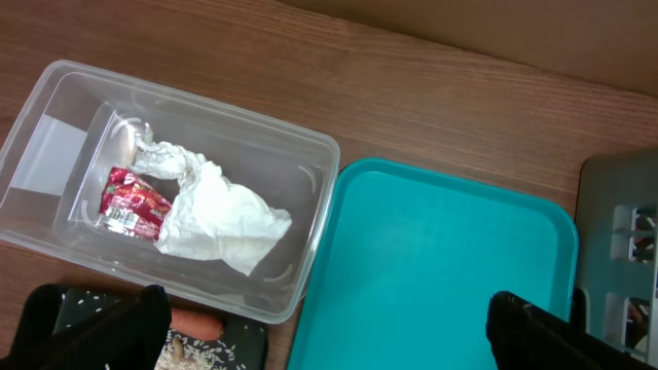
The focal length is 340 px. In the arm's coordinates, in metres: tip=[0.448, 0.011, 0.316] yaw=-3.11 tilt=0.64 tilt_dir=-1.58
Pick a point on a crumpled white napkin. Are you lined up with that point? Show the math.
Crumpled white napkin: at (222, 210)
Spot straight below the gripper: (319, 261)
Offset right in the image ≈ -0.110 m
Offset up in the image ≈ 0.056 m
Image right, in the arm's axes = (cos(yaw), sin(yaw)) = (cos(-3.11), sin(-3.11)) = (-1.000, -0.032)
Image up, in the arm's axes = (-sin(yaw), cos(yaw)) = (0.032, -1.000)
Move = offset right × image right + offset up × image up = -0.110 × (-1.000, -0.032) + 0.056 × (0.032, -1.000) = (0.112, -0.052) m
New position = tip + move = (0.448, 0.011) + (0.112, -0.052) = (0.560, -0.041) m
Distance to move = √(0.112² + (-0.052)²) = 0.123 m
Lined up (within 0.02 m)? 0.123 ≥ 0.02, so no
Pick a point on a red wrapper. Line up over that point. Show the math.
Red wrapper: at (131, 201)
Spot straight below the gripper: (319, 261)
Offset right in the image ≈ -0.216 m
Offset up in the image ≈ 0.064 m
Image right, in the arm's axes = (cos(yaw), sin(yaw)) = (cos(-3.11), sin(-3.11)) = (-1.000, -0.032)
Image up, in the arm's axes = (-sin(yaw), cos(yaw)) = (0.032, -1.000)
Move = offset right × image right + offset up × image up = -0.216 × (-1.000, -0.032) + 0.064 × (0.032, -1.000) = (0.218, -0.057) m
New position = tip + move = (0.448, 0.011) + (0.218, -0.057) = (0.666, -0.046) m
Distance to move = √(0.218² + (-0.057)²) = 0.225 m
Lined up before the move (within 0.02 m)? 0.225 ≥ 0.02, so no
